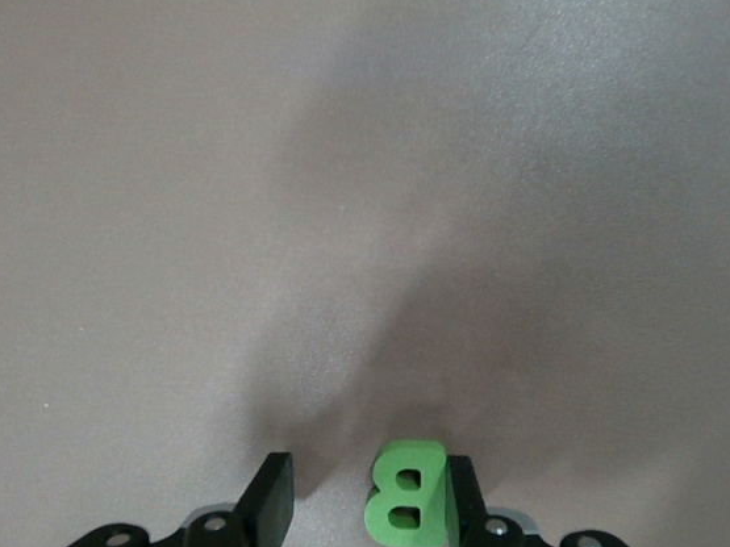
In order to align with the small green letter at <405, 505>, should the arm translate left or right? Right
